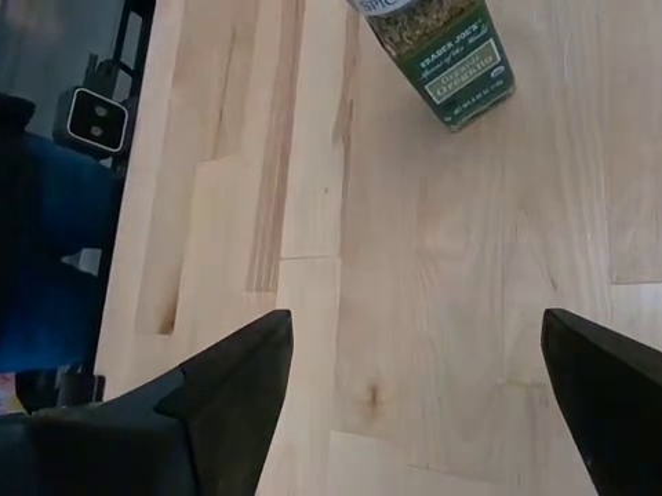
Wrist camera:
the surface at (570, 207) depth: 198 mm.
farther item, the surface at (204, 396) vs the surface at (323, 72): The surface at (323, 72).
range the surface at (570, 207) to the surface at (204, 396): 189 mm.
